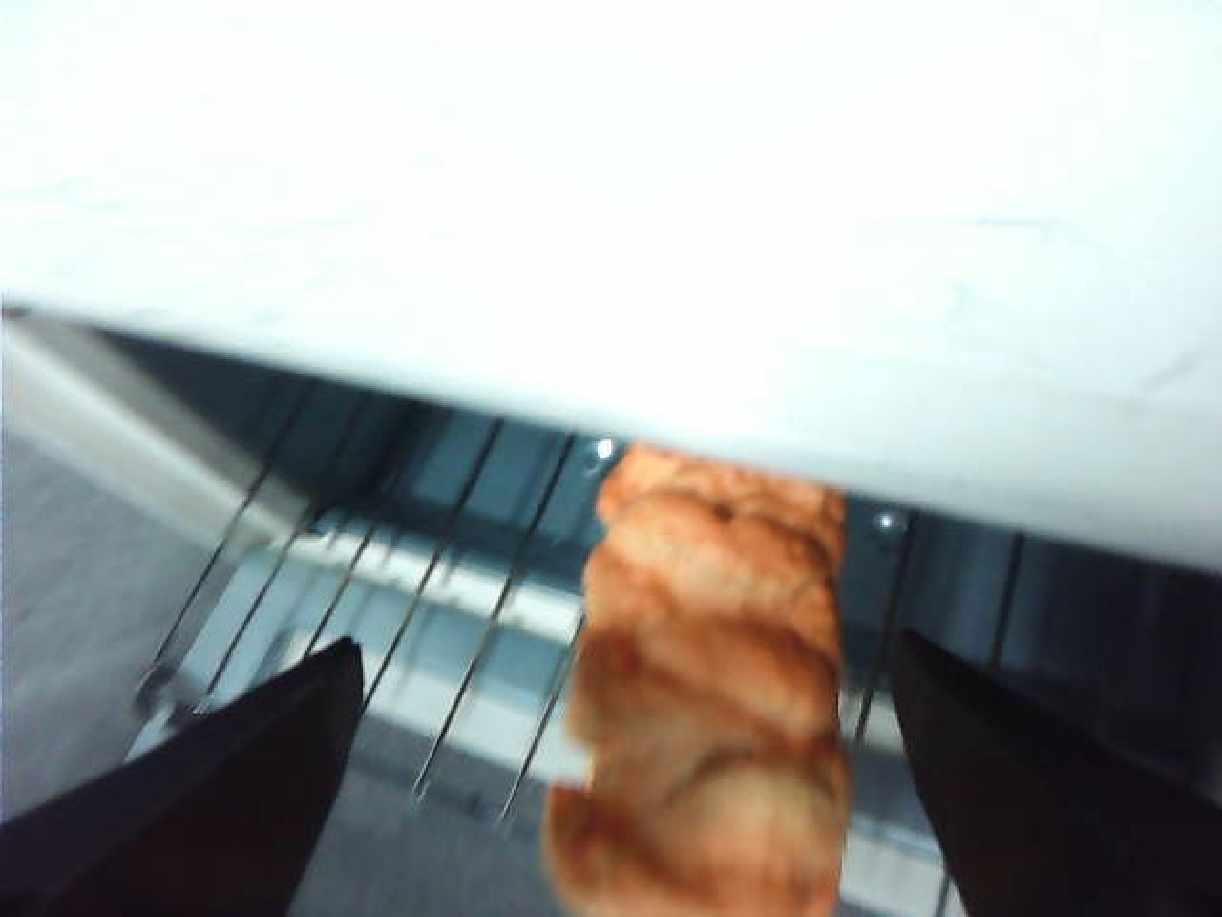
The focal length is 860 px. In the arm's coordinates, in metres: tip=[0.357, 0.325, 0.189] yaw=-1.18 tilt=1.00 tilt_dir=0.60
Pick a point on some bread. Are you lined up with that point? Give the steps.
Bread: pixel (709, 705)
Where the gripper would land, going straight down: (684, 726)
Gap right in the picture ≈ 0.005 m
Gap up in the picture ≈ 0.003 m
Picture right, in the arm's axes = (cos(yaw), sin(yaw)) = (cos(-1.18), sin(-1.18)) = (0.381, -0.925)
Picture up, in the arm's axes = (-sin(yaw), cos(yaw)) = (0.925, 0.381)
Move = gap right * picture right + gap up * picture up = 0.005 * (0.381, -0.925) + 0.003 * (0.925, 0.381) = (0.005, -0.003) m
New position = tip + move = (0.357, 0.325) + (0.005, -0.003) = (0.362, 0.322) m
Length of the move = sqrt(0.005^2 + (-0.003)^2) = 0.006 m
Lined up (within 0.02 m)? 0.006 < 0.02, so yes
